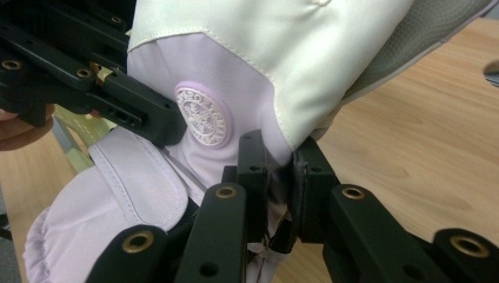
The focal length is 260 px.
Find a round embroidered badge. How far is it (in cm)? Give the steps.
Location: (201, 112)
Edge pixels: (189, 87), (218, 145)
Size in the image = sqrt((218 - 189)^2 + (145 - 87)^2) = 65 px
Physical size ≈ 2.4 cm
Distance = focal length * physical size / size in the image = 260 * 2.4 / 65 = 9.6 cm
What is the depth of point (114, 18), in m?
0.150
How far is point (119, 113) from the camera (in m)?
0.109
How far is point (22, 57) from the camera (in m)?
0.102
